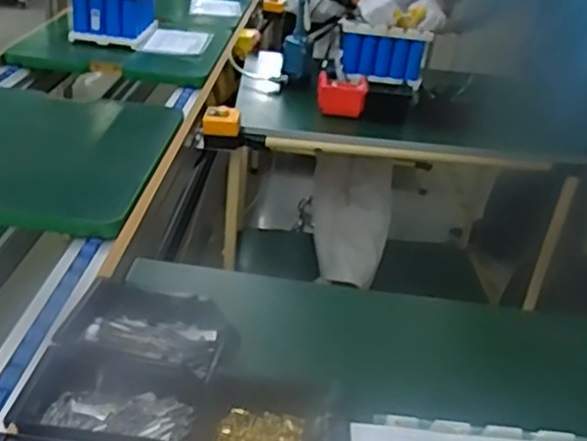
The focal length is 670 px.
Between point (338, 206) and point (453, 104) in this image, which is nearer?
point (453, 104)

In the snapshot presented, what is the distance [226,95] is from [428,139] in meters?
0.60

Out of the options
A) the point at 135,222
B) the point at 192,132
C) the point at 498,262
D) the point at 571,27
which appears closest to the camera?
the point at 135,222

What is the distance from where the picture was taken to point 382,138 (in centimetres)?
152.6

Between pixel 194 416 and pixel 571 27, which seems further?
pixel 571 27

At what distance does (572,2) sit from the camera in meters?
1.91

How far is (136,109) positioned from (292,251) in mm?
791

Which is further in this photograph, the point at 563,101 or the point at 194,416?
the point at 563,101

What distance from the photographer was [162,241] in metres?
1.65

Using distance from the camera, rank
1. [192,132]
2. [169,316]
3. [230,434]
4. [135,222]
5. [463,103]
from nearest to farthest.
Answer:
[230,434] → [169,316] → [135,222] → [192,132] → [463,103]

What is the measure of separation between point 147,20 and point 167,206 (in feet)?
2.48

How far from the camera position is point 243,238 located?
216.9cm

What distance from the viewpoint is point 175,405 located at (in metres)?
0.68

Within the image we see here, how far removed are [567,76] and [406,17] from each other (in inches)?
23.96

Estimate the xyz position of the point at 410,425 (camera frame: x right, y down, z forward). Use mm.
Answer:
(93, 164, 536)

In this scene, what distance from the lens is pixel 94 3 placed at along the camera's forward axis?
5.285 feet

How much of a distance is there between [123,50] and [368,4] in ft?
2.06

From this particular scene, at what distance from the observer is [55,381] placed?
0.68 metres

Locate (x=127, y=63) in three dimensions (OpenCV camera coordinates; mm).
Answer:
(-406, -383, 1620)

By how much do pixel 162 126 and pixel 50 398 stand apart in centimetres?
81.6

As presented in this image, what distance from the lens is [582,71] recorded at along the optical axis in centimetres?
196.4

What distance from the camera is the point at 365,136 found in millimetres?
1522

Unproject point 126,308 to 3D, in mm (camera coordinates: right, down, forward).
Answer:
(-198, 104, 788)
